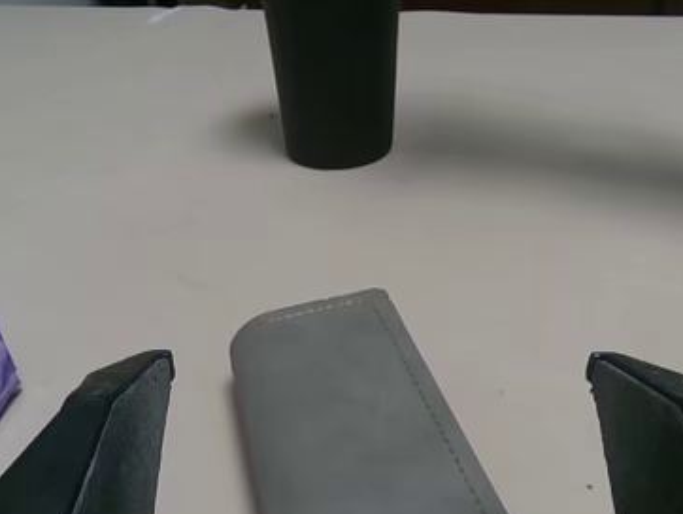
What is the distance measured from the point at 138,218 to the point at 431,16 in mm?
416

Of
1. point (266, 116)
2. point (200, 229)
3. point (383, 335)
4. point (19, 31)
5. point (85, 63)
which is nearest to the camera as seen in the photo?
point (383, 335)

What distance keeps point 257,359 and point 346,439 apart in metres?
0.046

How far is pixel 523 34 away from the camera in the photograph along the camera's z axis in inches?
24.29

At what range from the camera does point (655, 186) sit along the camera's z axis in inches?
14.56

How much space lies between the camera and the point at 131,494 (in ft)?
0.319

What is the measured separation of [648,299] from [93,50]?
21.49 inches

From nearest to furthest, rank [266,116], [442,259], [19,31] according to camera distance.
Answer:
[442,259], [266,116], [19,31]

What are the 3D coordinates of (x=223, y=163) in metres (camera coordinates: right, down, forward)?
(-0.067, -0.053, 0.430)

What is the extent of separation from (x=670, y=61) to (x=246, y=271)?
1.218 ft

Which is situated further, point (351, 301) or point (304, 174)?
point (304, 174)

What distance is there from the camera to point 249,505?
0.686 feet

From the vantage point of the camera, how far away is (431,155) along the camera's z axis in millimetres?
420

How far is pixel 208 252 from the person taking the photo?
1.120ft

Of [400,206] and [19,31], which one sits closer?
[400,206]

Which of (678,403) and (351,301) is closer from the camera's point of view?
(678,403)

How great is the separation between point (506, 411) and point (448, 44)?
431 mm

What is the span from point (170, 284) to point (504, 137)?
220 millimetres

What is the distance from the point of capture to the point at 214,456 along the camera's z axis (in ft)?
0.743

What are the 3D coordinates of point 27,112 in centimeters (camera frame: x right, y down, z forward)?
(-22.2, -10.1, 53.0)

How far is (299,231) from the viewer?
35.2 centimetres

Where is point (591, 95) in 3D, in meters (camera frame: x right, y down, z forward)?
(0.159, -0.102, 0.486)

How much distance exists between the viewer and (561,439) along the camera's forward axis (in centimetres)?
22.5
